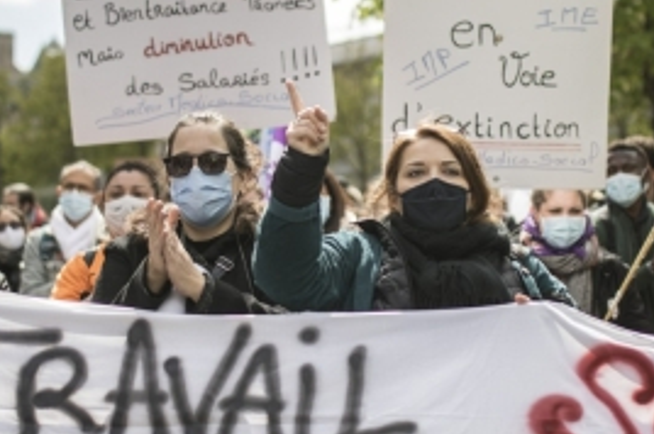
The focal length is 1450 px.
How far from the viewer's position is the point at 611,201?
7.15 m

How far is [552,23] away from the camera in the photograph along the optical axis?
5760mm

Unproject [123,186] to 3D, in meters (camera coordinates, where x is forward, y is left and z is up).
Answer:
(6.86, 0.96, 0.14)

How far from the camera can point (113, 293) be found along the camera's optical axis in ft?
13.1

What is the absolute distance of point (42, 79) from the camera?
2688 inches

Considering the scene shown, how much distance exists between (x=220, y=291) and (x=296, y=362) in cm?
40

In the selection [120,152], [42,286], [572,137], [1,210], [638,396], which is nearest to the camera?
[638,396]

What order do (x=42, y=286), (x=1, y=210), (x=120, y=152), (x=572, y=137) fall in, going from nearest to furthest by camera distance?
(x=572, y=137), (x=42, y=286), (x=1, y=210), (x=120, y=152)

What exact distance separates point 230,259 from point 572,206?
91.5 inches

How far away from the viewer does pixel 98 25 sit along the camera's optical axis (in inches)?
234

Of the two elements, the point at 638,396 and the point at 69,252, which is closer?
the point at 638,396

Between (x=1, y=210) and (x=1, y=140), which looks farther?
(x=1, y=140)

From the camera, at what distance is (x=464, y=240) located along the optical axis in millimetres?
3812

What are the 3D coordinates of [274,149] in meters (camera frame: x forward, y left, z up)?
(7.83, 0.28, 0.36)

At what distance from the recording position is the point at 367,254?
12.7 feet

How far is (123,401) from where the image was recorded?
11.6ft

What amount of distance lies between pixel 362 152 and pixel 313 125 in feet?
188

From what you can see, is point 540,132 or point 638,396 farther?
point 540,132

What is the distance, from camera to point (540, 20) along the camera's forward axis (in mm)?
5750

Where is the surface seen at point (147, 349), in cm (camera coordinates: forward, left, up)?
(357, 44, -32)

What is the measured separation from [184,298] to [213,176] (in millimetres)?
374

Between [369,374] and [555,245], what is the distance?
8.53 feet

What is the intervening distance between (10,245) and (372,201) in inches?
283
